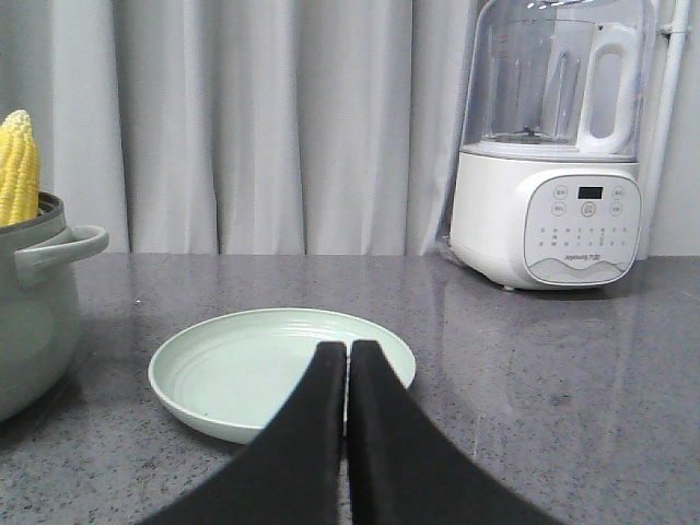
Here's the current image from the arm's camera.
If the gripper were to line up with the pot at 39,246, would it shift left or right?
The answer is left.
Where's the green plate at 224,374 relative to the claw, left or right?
For the green plate at 224,374, it's left.
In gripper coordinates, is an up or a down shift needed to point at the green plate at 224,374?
It's down.
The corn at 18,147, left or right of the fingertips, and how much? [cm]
Best guess: 24.7 cm to the left.
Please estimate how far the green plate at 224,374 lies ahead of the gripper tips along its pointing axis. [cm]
26.6 cm.
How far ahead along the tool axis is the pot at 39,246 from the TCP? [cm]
23.2 cm along the approach axis.
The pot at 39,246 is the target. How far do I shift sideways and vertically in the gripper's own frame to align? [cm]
You'd move 19.9 cm to the left and 5.7 cm down.
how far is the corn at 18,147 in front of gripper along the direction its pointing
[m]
I'd say 0.313 m.
